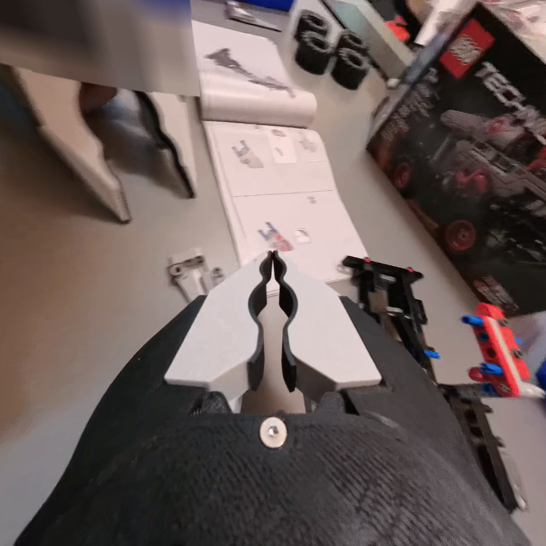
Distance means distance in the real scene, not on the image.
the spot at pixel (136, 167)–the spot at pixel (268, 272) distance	16.1 centimeters
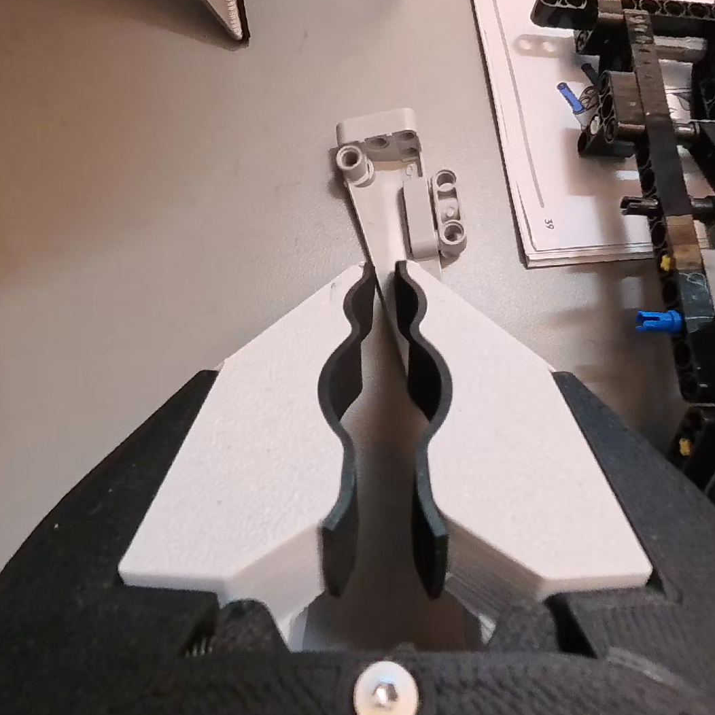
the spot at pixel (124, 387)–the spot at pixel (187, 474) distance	7.7 centimeters
